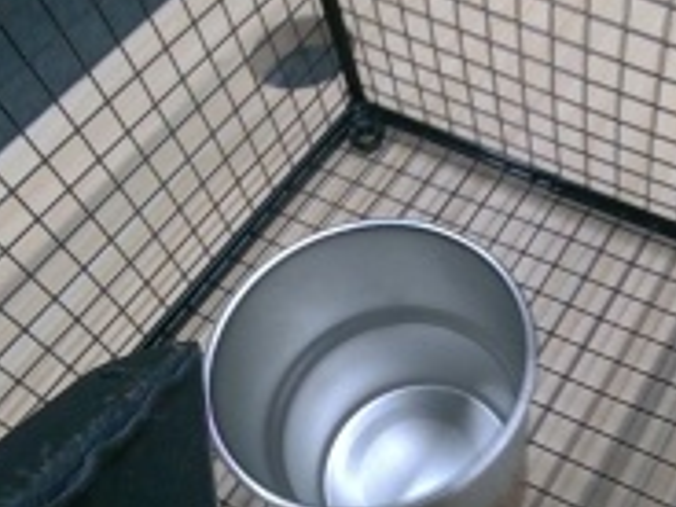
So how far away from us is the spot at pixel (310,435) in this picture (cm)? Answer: About 25.1 centimetres from the camera.
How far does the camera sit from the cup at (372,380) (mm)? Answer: I'd estimate 263 millimetres.
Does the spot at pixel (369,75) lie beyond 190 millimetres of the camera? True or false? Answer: true
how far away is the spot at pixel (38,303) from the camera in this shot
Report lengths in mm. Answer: About 341 millimetres from the camera.
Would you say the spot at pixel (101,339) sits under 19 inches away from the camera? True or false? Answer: true
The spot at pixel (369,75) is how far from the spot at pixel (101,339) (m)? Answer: The distance is about 0.165 metres.
